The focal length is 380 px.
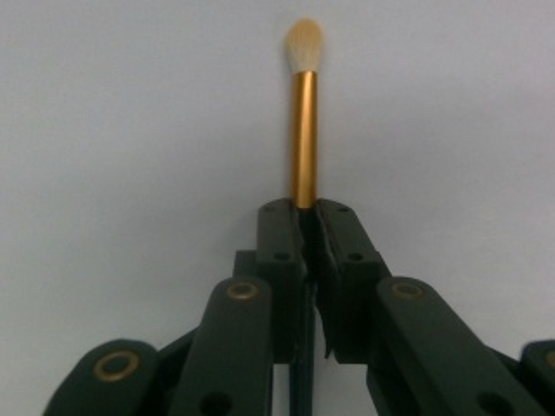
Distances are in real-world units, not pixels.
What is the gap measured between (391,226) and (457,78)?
0.149 ft

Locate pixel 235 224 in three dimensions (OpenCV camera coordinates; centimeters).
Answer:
(-1.2, 0.5, 10.6)

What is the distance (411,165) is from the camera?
0.11 m

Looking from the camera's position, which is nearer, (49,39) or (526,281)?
(49,39)

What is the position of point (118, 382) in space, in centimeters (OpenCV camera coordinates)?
(-2.3, 2.5, 5.3)

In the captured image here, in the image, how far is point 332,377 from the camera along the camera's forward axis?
10.3 cm

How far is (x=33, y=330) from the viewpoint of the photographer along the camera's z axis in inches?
4.14

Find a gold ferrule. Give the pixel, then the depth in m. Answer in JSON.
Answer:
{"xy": [302, 141], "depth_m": 0.102}

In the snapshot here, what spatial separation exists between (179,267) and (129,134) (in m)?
0.04

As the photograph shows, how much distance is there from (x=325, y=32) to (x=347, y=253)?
0.207 feet

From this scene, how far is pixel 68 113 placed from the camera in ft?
0.32

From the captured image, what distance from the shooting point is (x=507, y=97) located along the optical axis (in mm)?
109

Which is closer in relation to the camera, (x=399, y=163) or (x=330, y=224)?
(x=330, y=224)

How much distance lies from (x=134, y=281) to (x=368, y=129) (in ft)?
0.26

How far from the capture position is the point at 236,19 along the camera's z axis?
0.10m

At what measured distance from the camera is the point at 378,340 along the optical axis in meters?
0.07

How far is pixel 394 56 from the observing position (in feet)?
0.34
